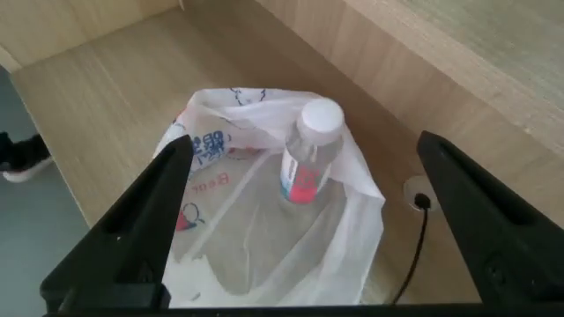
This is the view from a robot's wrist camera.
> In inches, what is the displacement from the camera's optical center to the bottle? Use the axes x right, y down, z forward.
(1.3, -0.6, 11.1)
